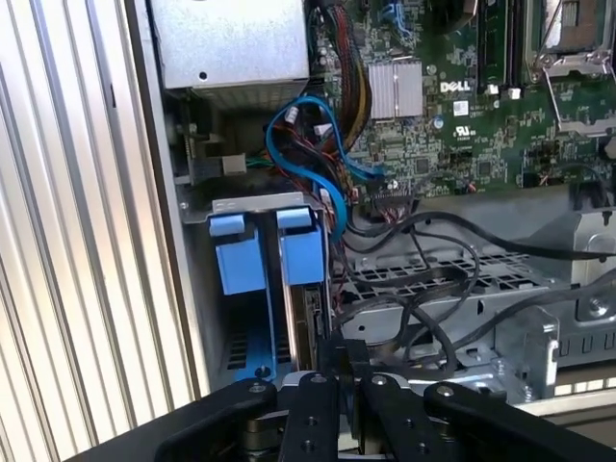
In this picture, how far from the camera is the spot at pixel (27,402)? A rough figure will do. 357 mm
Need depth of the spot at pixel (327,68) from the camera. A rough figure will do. 296 mm
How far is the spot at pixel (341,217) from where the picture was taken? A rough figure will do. 232 mm
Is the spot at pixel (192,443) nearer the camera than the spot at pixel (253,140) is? Yes
